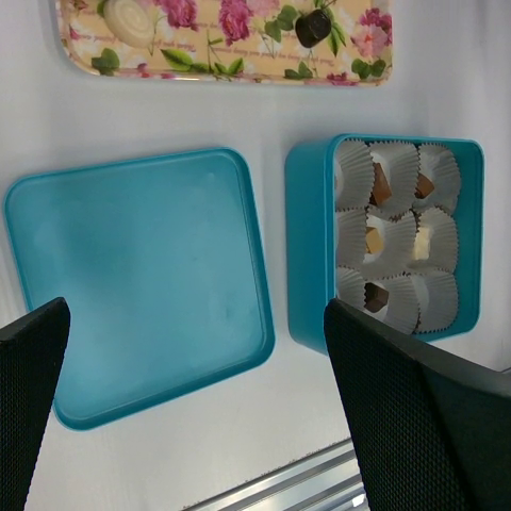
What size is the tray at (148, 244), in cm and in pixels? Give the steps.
Physical size ~ 18.7 cm
Edges: (122, 163), (161, 401)
Size in the image = sqrt((161 - 122)**2 + (401 - 163)**2) = 241 px
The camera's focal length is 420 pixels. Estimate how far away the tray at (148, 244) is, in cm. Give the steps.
Depth = focal length * physical size / size in the image = 420 * 18.7 / 241 = 32.6 cm
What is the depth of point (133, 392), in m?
0.324
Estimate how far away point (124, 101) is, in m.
0.302
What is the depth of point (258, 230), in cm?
35.0
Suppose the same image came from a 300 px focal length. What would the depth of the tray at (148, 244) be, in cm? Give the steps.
Depth = focal length * physical size / size in the image = 300 * 18.7 / 241 = 23.3 cm
